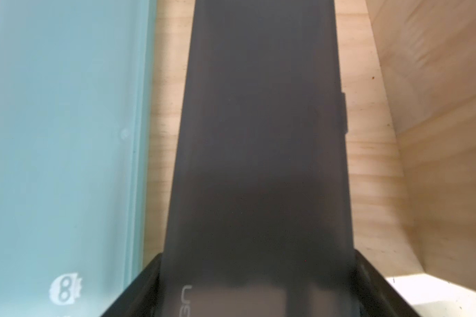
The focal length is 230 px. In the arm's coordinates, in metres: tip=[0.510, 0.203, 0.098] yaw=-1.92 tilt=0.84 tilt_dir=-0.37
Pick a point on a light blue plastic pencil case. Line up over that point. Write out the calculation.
Light blue plastic pencil case: at (35, 245)
Where the gripper would land: (256, 264)
Gap right in the picture ≈ -0.083 m
Gap up in the picture ≈ 0.006 m
Picture right, in the arm's axes = (cos(yaw), sin(yaw)) = (cos(-1.92), sin(-1.92)) = (-0.342, -0.940)
Picture up, in the arm's axes = (-sin(yaw), cos(yaw)) = (0.940, -0.342)
Move = gap right * picture right + gap up * picture up = -0.083 * (-0.342, -0.940) + 0.006 * (0.940, -0.342) = (0.034, 0.076) m
New position = tip + move = (0.510, 0.203) + (0.034, 0.076) = (0.544, 0.279) m
Length of the move = sqrt(0.034^2 + 0.076^2) = 0.083 m
Lined up before moving (within 0.02 m)? 0.083 >= 0.02, so no
